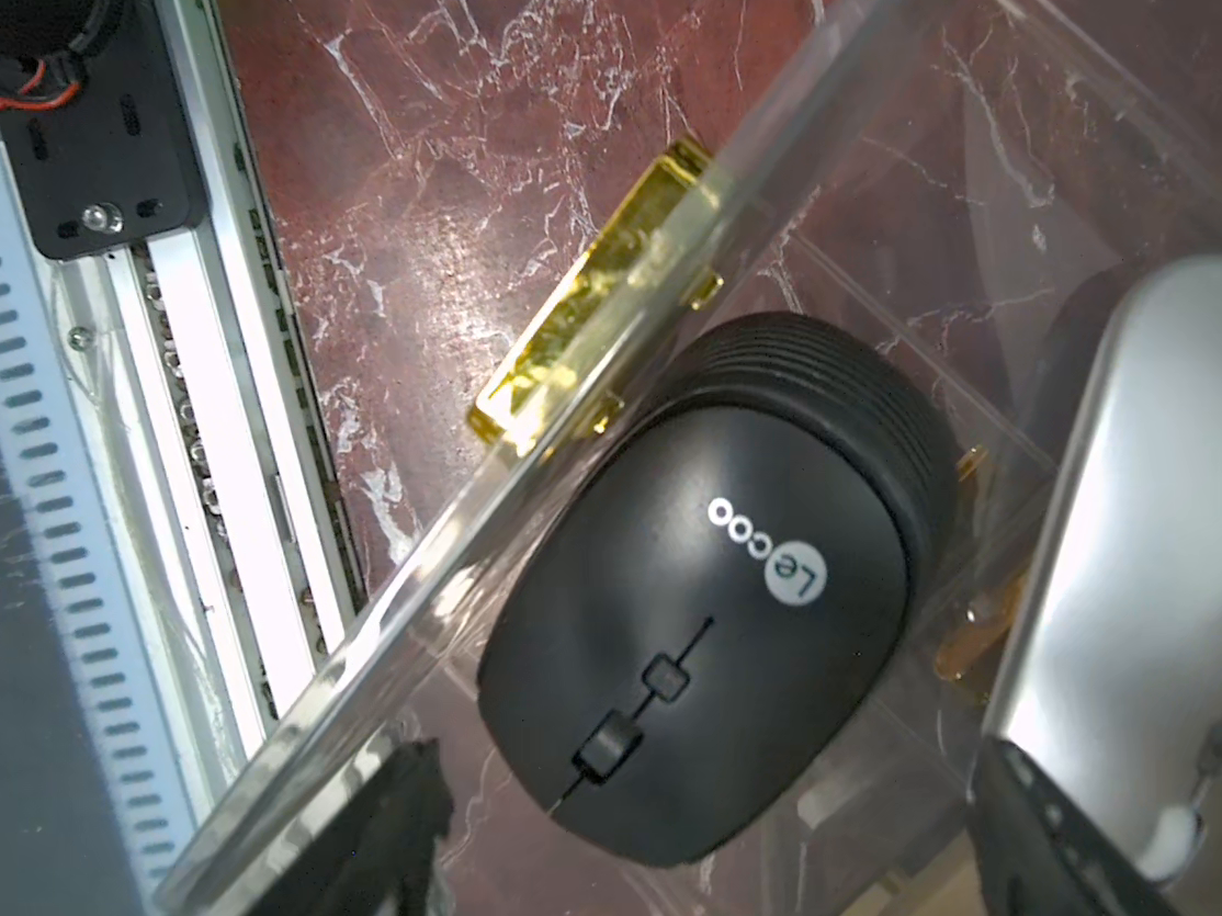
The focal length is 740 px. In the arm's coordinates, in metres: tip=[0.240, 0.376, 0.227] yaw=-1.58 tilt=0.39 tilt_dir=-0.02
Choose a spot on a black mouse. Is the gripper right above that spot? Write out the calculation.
Black mouse: pixel (693, 639)
Spot straight below the gripper: (705, 687)
Offset right in the picture ≈ -0.002 m
Offset up in the picture ≈ 0.008 m
Picture right, in the arm's axes = (cos(yaw), sin(yaw)) = (cos(-1.58), sin(-1.58)) = (-0.009, -1.000)
Picture up, in the arm's axes = (-sin(yaw), cos(yaw)) = (1.000, -0.009)
Move = offset right · picture right + offset up · picture up = -0.002 · (-0.009, -1.000) + 0.008 · (1.000, -0.009) = (0.008, 0.002) m
Target = tip + move = (0.240, 0.376) + (0.008, 0.002) = (0.248, 0.378) m
Length of the move = √(0.008² + 0.002²) = 0.008 m
Lined up (within 0.02 m)? 0.008 < 0.02, so yes
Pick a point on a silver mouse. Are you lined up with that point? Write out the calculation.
Silver mouse: pixel (1220, 648)
Spot straight below the gripper: (705, 687)
Offset right in the picture ≈ 0.078 m
Offset up in the picture ≈ 0.009 m
Picture right, in the arm's axes = (cos(yaw), sin(yaw)) = (cos(-1.58), sin(-1.58)) = (-0.009, -1.000)
Picture up, in the arm's axes = (-sin(yaw), cos(yaw)) = (1.000, -0.009)
Move = offset right · picture right + offset up · picture up = 0.078 · (-0.009, -1.000) + 0.009 · (1.000, -0.009) = (0.008, -0.078) m
Target = tip + move = (0.240, 0.376) + (0.008, -0.078) = (0.248, 0.298) m
Length of the move = √(0.008² + (-0.078)²) = 0.078 m
Lined up (within 0.02 m)? 0.078 ≥ 0.02, so no
